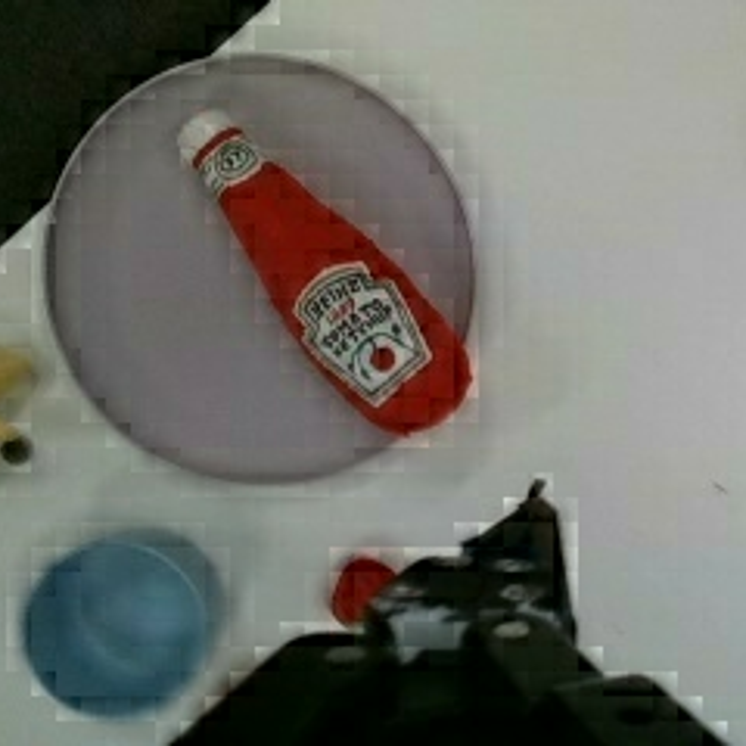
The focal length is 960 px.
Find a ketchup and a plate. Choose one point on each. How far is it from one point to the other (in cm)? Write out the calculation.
Ketchup: at (324, 299), depth ≈ 53.2 cm
Plate: at (128, 359), depth ≈ 57.4 cm
Gap in the image plane ≈ 12.9 cm
Depth gap = 57.4 − 53.2 = 4.2 cm
Total distance = √(gap in the image plane² + depth gap²) = √(12.9² + 4.2²) = 13.6 cm
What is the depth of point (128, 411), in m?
0.577
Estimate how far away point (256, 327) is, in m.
0.580
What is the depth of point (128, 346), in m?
0.574
